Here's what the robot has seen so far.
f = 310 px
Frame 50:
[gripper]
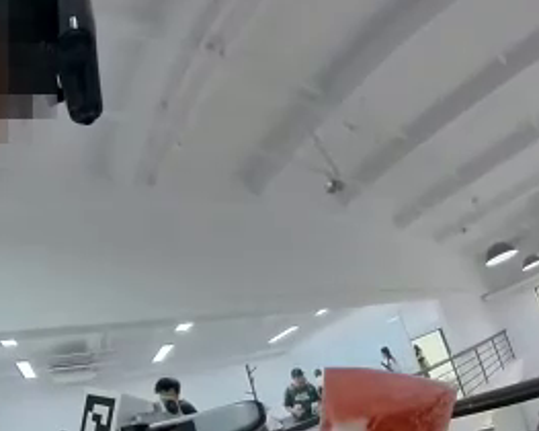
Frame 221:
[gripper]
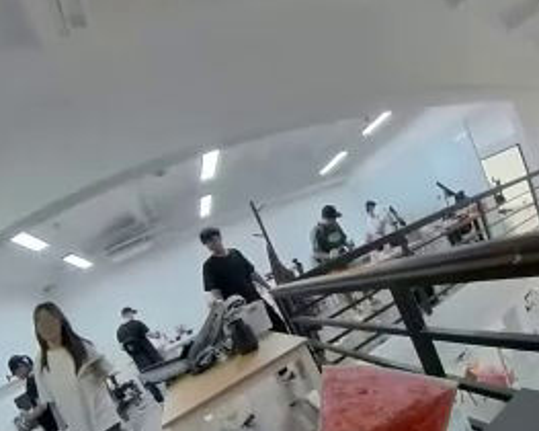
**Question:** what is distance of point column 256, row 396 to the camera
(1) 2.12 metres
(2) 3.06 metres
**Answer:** 2

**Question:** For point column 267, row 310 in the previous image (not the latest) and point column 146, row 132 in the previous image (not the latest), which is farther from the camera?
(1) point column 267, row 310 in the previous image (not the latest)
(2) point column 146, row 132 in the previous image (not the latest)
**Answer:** 1

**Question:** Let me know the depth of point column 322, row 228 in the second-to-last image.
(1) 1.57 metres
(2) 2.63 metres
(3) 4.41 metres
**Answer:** 3

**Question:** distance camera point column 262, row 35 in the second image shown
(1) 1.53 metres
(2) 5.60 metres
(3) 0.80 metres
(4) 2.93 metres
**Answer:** 4

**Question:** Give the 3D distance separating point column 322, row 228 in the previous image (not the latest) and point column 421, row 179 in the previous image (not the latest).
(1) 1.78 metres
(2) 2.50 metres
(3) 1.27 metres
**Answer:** 1

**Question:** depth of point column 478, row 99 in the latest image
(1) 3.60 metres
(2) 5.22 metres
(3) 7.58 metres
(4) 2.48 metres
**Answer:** 1

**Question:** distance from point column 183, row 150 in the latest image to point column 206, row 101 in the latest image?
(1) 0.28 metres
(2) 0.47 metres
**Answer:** 2

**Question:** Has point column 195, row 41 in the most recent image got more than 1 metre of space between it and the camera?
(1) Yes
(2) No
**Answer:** 1

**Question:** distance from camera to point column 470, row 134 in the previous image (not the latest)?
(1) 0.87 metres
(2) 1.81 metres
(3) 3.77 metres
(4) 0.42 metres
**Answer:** 3

